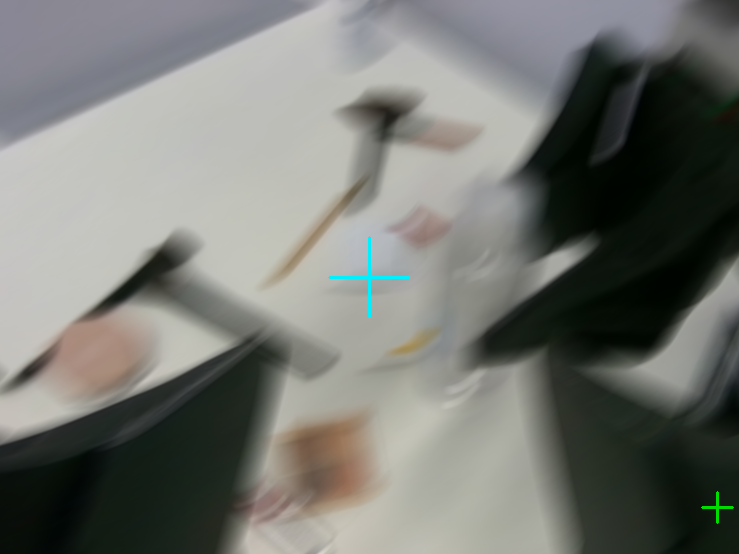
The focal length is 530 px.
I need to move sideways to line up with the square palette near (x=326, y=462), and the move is 7.3 centimetres to the left.
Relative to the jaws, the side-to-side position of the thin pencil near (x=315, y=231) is 10.8 centimetres to the left.
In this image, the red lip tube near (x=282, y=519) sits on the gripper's left.
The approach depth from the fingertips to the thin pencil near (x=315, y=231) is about 30.6 centimetres.
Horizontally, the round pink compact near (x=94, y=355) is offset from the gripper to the left.
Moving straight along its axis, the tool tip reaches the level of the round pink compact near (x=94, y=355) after 13.3 centimetres.
